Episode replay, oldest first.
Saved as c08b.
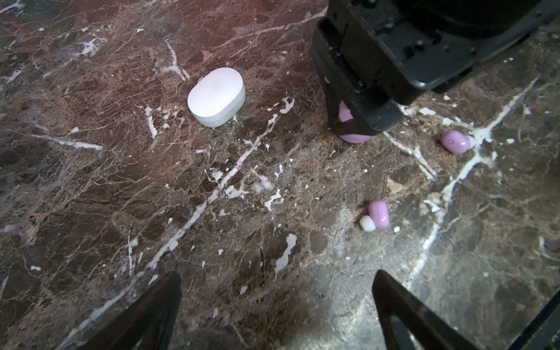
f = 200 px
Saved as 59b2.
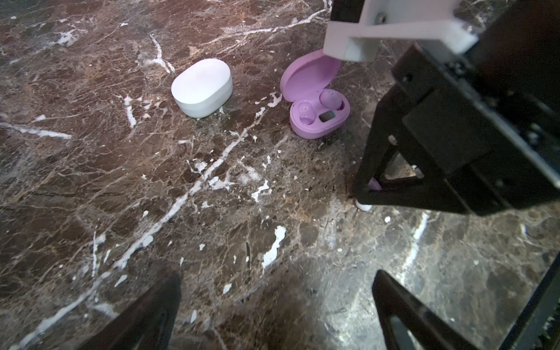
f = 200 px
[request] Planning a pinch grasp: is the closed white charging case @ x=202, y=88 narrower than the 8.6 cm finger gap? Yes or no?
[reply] yes
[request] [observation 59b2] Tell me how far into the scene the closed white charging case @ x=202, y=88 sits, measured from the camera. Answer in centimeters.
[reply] approx. 18.0 cm
